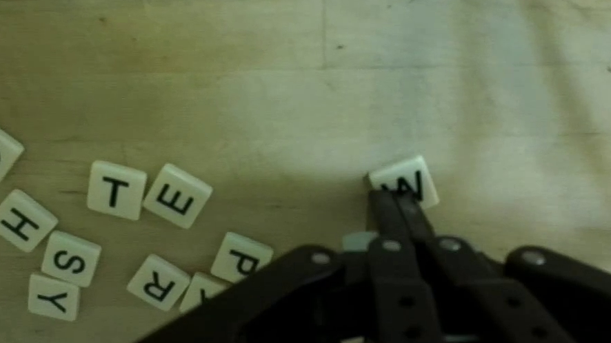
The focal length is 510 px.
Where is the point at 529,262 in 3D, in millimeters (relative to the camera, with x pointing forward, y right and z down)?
(118, 52, 21)

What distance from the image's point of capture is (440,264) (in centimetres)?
12.0

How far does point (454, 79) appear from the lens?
0.16m

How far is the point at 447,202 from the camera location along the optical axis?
178 mm

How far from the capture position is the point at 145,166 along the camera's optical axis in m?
0.18

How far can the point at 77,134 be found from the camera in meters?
0.17

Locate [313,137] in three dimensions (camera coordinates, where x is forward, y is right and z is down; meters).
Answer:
(0.169, 0.003, -0.011)

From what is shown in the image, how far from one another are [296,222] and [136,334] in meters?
0.09

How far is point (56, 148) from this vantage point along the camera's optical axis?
0.17 meters

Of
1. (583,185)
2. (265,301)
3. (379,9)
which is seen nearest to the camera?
(265,301)

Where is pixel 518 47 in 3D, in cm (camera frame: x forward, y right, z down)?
(15.6, 6.5, -3.8)

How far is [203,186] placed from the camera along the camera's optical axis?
17.7 centimetres

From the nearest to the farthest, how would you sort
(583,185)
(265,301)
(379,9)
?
1. (265,301)
2. (379,9)
3. (583,185)

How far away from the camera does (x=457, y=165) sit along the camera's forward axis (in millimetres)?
172

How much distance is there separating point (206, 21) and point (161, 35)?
0.01 meters

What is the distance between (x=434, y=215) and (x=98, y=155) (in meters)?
0.12

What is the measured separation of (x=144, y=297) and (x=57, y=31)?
4.01 inches

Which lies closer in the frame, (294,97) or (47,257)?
(294,97)

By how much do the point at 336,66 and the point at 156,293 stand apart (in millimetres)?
111

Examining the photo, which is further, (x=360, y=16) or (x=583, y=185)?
(x=583, y=185)

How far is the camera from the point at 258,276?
112 millimetres

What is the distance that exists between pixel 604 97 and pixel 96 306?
198mm
